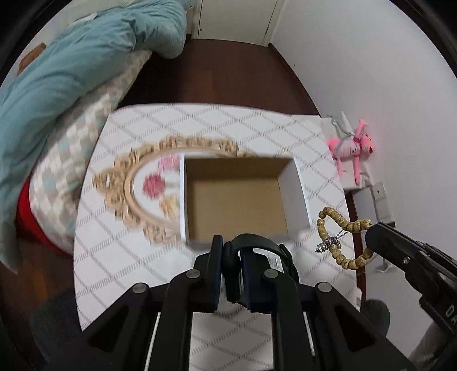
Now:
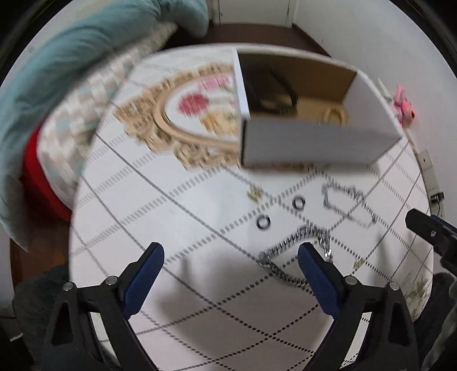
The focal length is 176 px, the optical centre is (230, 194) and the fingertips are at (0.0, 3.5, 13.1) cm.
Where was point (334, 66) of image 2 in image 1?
[268, 158]
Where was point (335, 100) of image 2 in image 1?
[272, 176]
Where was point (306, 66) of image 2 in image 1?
[243, 161]
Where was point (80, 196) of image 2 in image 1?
[77, 253]
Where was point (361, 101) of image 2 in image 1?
[290, 184]
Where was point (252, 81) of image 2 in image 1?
[195, 180]
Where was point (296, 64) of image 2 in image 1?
[234, 161]
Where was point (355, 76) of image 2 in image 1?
[288, 161]
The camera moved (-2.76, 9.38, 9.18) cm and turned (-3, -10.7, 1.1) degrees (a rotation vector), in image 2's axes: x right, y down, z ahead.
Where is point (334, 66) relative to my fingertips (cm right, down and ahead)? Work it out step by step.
Same point in image 1: (268, 158)
Lens distortion: too large to triangulate
Estimated depth ≈ 15.3 cm
Right of the camera ≈ 13.6 cm
Down from the camera ≈ -16.7 cm
Offset = (right, down, depth) − fingertips = (13.6, -16.7, 15.3) − (0.0, 3.5, 13.1) = (13.6, -20.2, 2.2) cm
Would the fingertips close on that exact spot? no
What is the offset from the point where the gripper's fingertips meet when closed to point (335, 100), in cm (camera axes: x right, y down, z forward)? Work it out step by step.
Same point in image 1: (272, 176)
Lens distortion: too large to triangulate
Estimated depth ≈ 20.7 cm
Right of the camera ≈ 16.4 cm
Down from the camera ≈ -14.6 cm
Offset = (right, down, depth) − fingertips = (16.4, -14.6, 20.7) − (0.0, 3.5, 13.1) = (16.4, -18.1, 7.6) cm
Would the fingertips close on that exact spot? no
